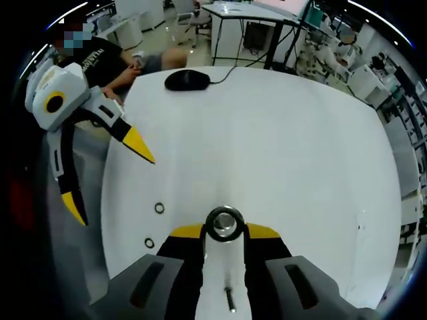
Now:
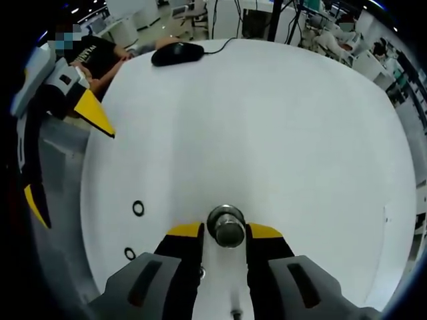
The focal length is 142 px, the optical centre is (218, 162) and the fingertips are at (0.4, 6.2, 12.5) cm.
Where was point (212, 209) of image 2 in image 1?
[213, 208]
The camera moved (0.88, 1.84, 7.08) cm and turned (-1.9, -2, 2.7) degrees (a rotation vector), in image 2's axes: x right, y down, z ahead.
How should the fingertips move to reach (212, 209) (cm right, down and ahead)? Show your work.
Match in image 1: (213, 208)
Lens distortion: small
With the camera's turn undone = (213, 208) rotated by (1.9, 2, -2.7) degrees = (220, 203)
Parallax in x = 220 - 212 = 8 px, too small to triangulate
Depth ≈ 14.2 cm
Right of the camera = (x - centre x) · depth / focal length = (212 - 218) · 14.2 / 142 = -0.6 cm
Down from the camera = (y - centre y) · depth / focal length = (209 - 162) · 14.2 / 142 = 4.7 cm
Offset = (right, down, depth) - fingertips = (-0.6, 4.7, 14.2) - (0.4, 6.2, 12.5) = (-1.0, -1.5, 1.7) cm
Between the fingers? no
